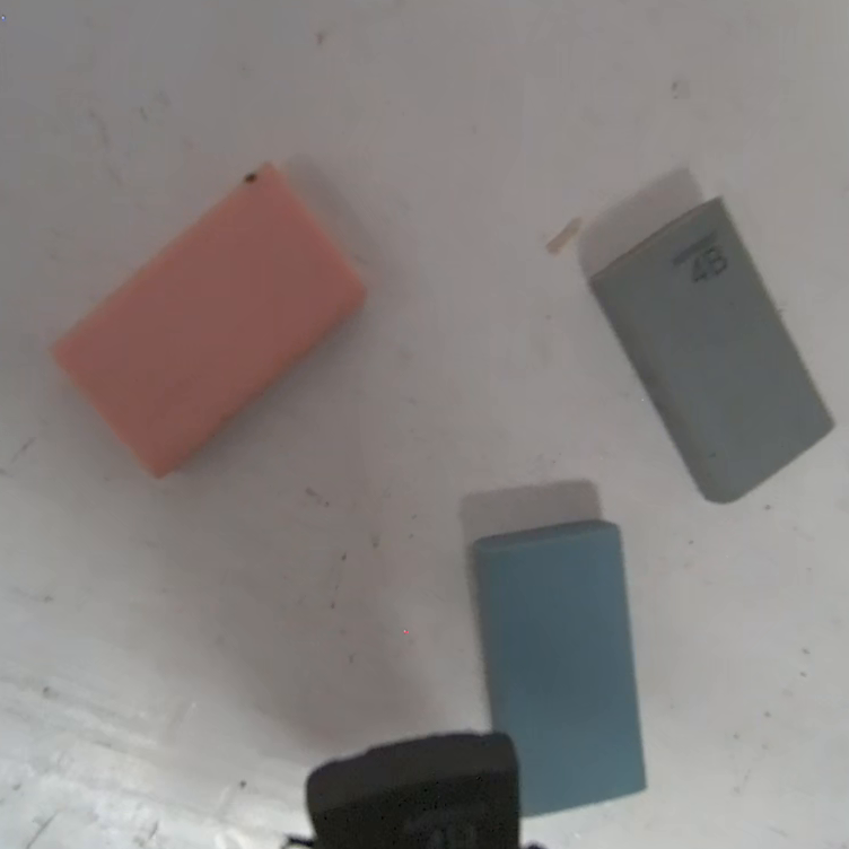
Input: I need the length of the salmon eraser at (181, 348).
(A) 1.7 inches (B) 0.8 inches (C) 3.5 inches (D) 0.4 inches
Output: A
